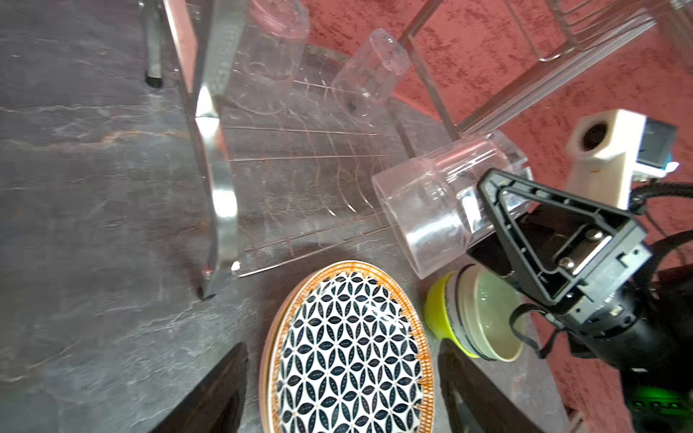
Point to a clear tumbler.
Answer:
[431, 209]

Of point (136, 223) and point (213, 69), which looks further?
point (136, 223)

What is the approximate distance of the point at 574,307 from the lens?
0.149 m

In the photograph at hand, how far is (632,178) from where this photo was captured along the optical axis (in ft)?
0.609

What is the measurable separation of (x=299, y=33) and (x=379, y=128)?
0.303 meters

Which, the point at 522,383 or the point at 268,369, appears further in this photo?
the point at 522,383

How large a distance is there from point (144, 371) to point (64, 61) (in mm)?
279

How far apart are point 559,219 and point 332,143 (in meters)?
0.318

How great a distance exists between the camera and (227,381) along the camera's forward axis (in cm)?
7.7

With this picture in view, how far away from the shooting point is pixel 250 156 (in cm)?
31.2

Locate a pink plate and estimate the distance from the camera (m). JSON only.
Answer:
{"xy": [267, 361], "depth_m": 0.203}

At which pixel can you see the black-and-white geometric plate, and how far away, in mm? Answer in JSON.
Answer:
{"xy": [352, 352], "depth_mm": 273}

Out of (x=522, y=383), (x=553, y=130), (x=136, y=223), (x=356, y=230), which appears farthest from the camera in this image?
(x=553, y=130)

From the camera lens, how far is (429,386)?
28.3cm

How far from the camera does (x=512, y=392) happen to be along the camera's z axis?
0.448 m

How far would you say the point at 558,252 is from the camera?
0.148 m

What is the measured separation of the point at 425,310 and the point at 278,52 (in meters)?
0.372

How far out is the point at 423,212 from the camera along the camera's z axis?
0.161 m

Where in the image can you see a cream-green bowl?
(487, 318)

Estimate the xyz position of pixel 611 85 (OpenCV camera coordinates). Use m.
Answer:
(0.627, -0.283, 0.570)

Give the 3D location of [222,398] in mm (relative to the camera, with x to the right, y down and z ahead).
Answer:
(-37, 52, 74)

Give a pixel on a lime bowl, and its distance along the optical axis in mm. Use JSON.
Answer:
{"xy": [439, 311], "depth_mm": 339}
